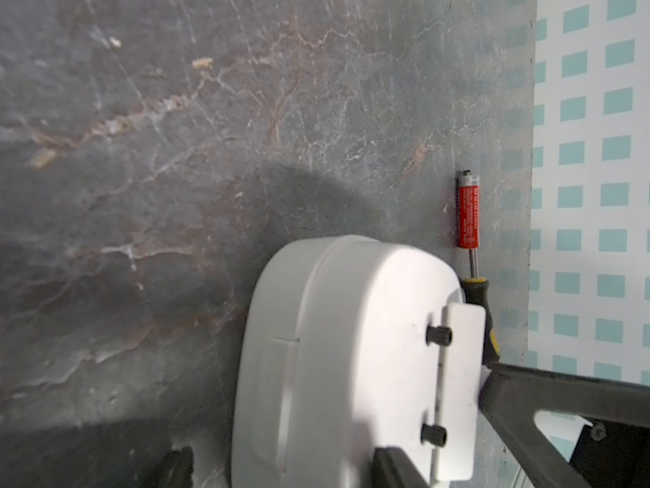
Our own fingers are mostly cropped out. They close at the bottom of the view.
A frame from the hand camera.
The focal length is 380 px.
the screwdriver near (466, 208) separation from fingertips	23.1 centimetres.
